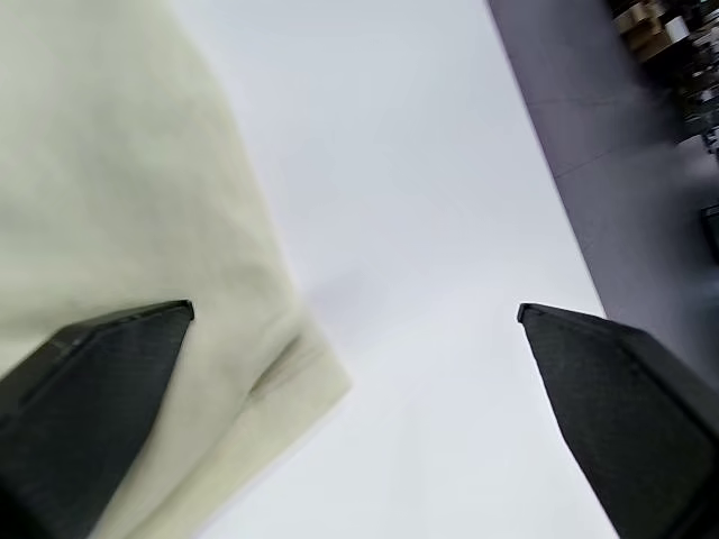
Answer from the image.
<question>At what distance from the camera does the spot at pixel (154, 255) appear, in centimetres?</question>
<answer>Close to 10.5 centimetres.</answer>
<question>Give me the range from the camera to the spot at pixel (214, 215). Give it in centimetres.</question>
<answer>I'd estimate 11.8 centimetres.</answer>
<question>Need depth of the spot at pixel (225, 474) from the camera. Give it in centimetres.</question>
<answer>10.7 centimetres, roughly.</answer>
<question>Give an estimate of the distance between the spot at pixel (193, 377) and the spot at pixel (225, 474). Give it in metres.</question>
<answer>My estimate is 0.033 metres.</answer>
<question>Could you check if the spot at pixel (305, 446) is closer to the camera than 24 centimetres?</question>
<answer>Yes.</answer>
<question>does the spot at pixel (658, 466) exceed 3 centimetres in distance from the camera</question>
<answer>Yes.</answer>
